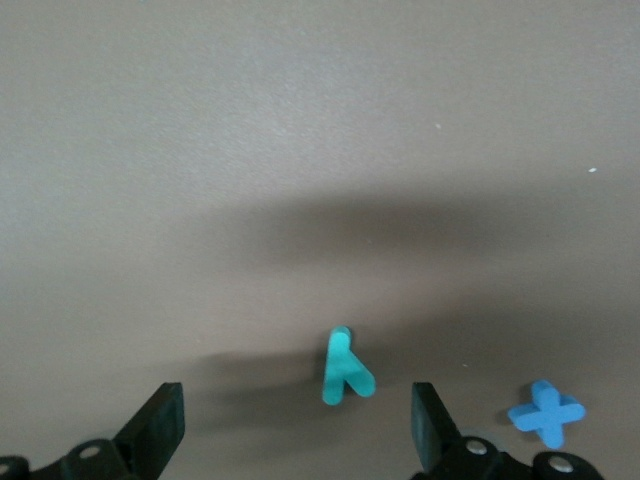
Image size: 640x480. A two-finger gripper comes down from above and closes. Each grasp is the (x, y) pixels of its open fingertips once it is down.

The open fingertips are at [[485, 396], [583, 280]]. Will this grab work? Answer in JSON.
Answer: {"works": false, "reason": "misses"}

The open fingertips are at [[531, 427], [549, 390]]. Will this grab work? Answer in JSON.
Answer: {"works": false, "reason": "too_narrow"}

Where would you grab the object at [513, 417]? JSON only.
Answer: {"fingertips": [[515, 446], [578, 376]]}

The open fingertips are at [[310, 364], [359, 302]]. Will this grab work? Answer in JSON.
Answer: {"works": false, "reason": "slips"}

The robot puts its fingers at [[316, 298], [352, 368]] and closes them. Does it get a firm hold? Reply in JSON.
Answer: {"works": false, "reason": "finger_hits_object"}

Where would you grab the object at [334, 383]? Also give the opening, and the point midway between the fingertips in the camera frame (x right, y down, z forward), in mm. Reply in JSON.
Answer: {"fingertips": [[288, 334], [405, 399]], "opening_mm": 62, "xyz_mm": [11, 56, 176]}

